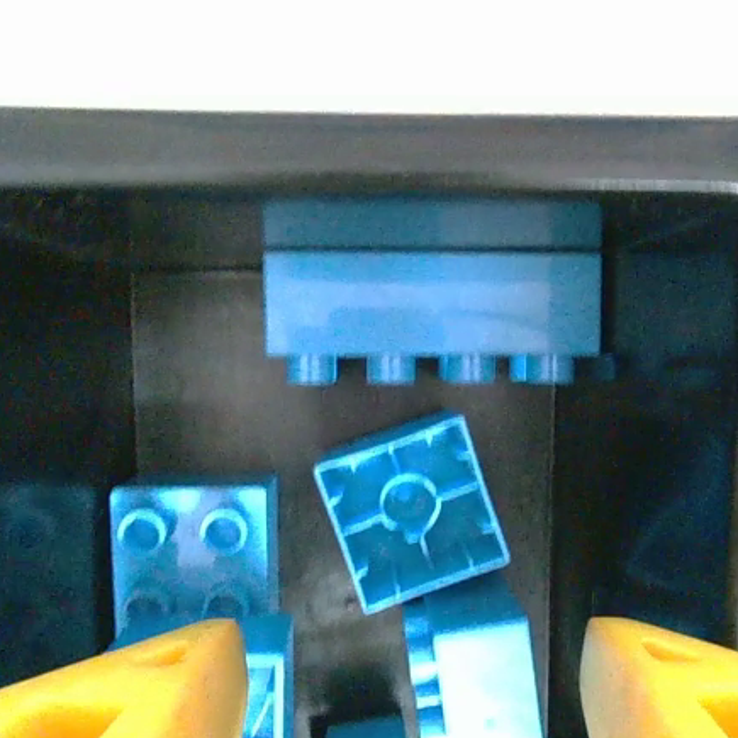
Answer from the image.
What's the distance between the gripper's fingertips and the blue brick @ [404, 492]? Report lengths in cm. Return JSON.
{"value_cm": 4.7}
